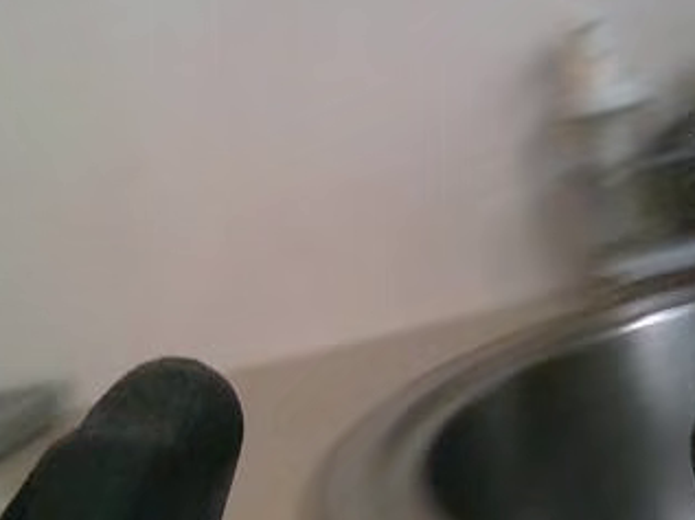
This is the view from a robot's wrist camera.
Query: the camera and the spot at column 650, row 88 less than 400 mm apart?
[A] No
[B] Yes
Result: [A] No
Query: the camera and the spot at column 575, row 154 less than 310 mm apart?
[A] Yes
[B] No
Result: [B] No
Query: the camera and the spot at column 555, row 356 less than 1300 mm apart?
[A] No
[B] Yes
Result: [B] Yes
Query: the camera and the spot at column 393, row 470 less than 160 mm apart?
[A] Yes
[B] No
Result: [B] No
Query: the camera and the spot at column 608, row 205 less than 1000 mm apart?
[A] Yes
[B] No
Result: [A] Yes
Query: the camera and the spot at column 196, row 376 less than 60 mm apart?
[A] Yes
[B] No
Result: [B] No
